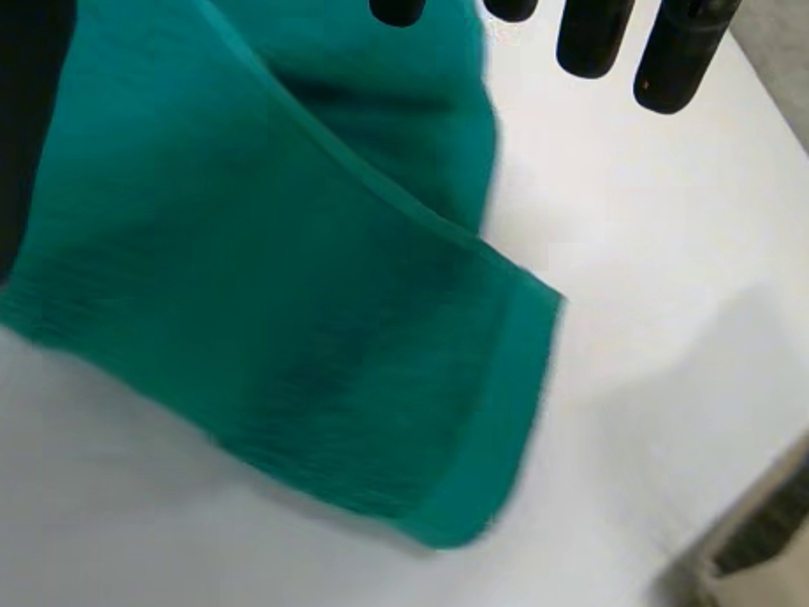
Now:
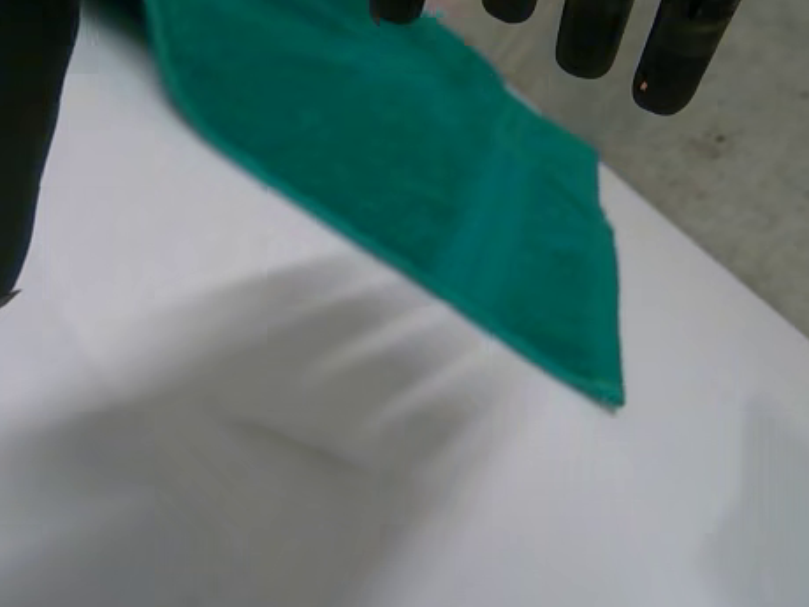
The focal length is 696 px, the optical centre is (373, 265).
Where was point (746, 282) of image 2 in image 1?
out of view
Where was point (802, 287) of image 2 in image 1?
out of view
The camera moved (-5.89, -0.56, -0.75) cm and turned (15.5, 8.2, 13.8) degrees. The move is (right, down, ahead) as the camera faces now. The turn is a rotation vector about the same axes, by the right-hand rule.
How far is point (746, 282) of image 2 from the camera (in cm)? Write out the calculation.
Match in image 1: out of view, so can't triangulate
Depth ≈ 58.3 cm
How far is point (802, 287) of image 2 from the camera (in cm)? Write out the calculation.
Match in image 1: out of view, so can't triangulate
Depth ≈ 56.0 cm
